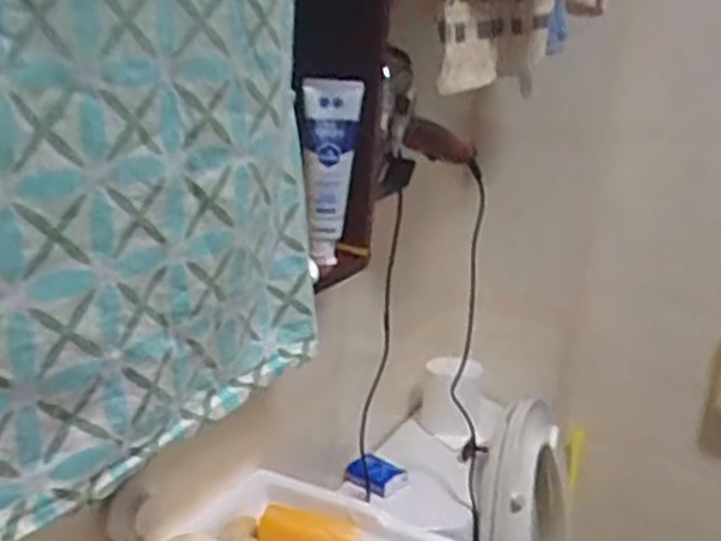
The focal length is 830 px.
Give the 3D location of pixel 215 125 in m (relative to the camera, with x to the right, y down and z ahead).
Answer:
(-0.081, -0.081, 0.464)

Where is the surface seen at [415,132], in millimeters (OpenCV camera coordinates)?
(59, -148, 899)

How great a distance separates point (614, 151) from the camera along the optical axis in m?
1.255

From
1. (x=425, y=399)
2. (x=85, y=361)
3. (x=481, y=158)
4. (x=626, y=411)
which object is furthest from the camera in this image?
(x=626, y=411)

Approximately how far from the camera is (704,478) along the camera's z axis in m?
1.641

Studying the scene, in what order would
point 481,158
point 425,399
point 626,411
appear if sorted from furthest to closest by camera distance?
point 626,411 > point 425,399 > point 481,158

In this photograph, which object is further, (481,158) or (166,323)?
(481,158)

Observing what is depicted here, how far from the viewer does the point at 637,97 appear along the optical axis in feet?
4.098

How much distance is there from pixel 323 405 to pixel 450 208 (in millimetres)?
396

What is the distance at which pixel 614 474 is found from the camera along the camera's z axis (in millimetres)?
1602

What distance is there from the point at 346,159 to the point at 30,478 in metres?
0.415

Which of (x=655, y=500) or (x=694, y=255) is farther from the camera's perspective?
(x=655, y=500)

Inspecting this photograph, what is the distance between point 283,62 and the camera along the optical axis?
512mm

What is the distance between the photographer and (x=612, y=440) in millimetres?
1568

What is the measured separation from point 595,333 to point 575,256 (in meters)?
0.194

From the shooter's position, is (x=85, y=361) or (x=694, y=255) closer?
(x=85, y=361)

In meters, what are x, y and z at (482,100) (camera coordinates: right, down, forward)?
(0.146, -0.204, 1.002)

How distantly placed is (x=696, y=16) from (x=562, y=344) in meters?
0.555

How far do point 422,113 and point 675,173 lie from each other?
0.635 meters

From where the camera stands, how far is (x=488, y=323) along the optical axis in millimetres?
1255

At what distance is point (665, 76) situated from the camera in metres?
1.281

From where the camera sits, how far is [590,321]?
139.8 cm

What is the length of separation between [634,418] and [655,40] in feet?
2.284
